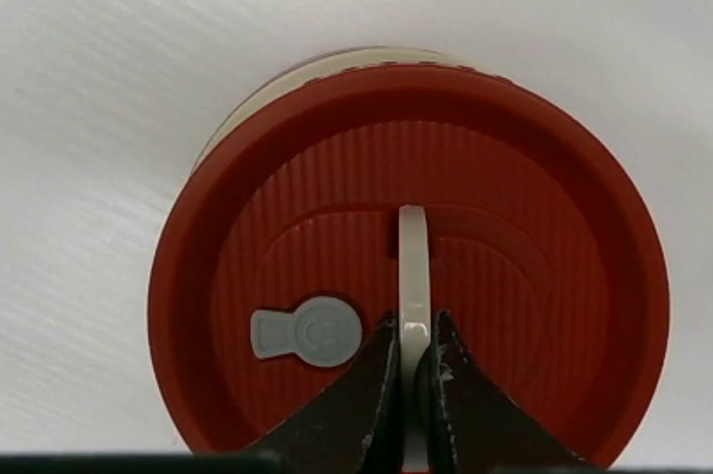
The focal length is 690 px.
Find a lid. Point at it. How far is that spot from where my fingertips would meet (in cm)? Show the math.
Where the fingertips would meet: pixel (413, 332), depth ≈ 14.9 cm
Lid: pixel (546, 254), depth ≈ 15.5 cm
Ahead = object depth - fingertip depth = 15.5 - 14.9 = 0.6 cm
Right of the fingertips ≈ 3.0 cm
Down from the fingertips ≈ -1.7 cm
Distance = √(ahead² + right² + down²) = √(0.6² + 3.0² + (-1.7)²) = 3.5 cm
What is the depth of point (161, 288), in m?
0.15
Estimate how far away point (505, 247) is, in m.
0.15
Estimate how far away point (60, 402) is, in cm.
23.4
